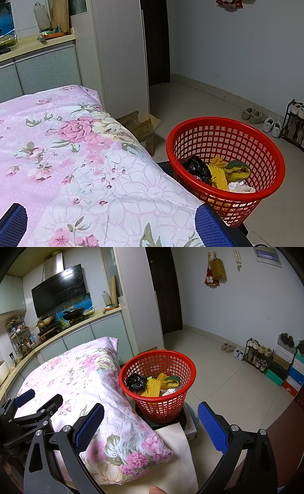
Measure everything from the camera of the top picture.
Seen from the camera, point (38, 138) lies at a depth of 326 mm.
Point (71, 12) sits 1109 mm from the camera.
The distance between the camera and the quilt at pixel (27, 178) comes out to 243 mm.
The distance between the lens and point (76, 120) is 374 mm.
